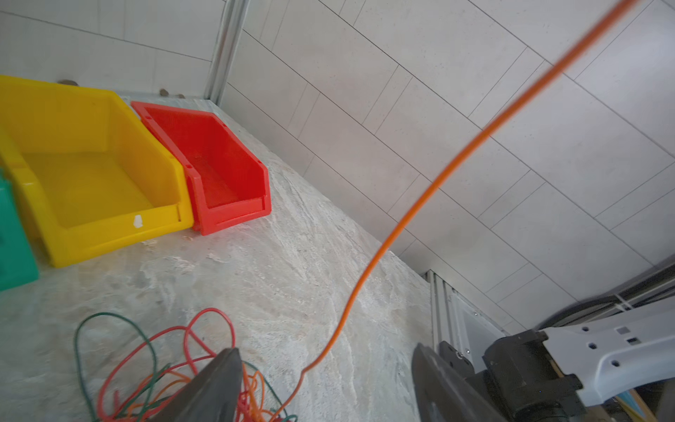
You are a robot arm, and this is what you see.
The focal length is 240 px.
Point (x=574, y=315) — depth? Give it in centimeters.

52.6

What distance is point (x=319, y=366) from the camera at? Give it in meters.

0.276

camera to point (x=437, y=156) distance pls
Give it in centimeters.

51.1

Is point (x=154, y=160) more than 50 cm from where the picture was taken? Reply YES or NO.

NO

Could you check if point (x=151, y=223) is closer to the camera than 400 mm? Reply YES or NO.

YES

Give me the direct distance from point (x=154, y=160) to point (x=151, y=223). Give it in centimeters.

7.6

